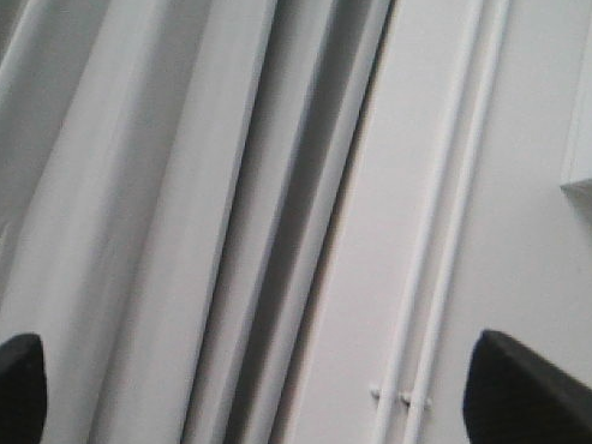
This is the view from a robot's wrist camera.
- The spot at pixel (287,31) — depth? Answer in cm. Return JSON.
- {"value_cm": 89.3}
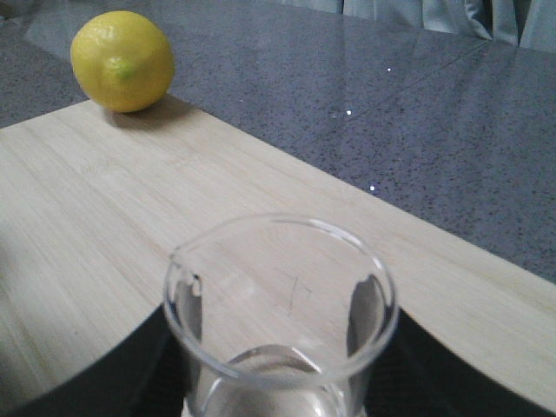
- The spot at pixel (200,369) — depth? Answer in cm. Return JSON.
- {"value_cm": 8.2}
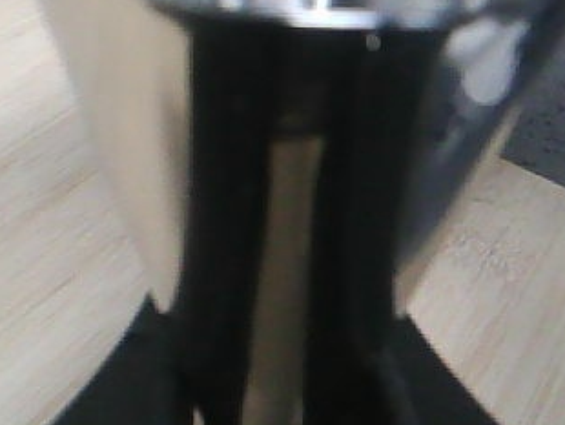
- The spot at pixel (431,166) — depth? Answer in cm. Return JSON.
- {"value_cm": 7.2}
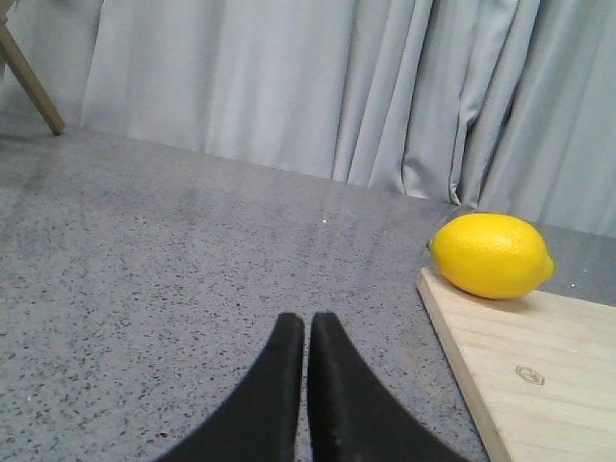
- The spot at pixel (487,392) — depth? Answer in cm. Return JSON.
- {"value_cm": 26.0}
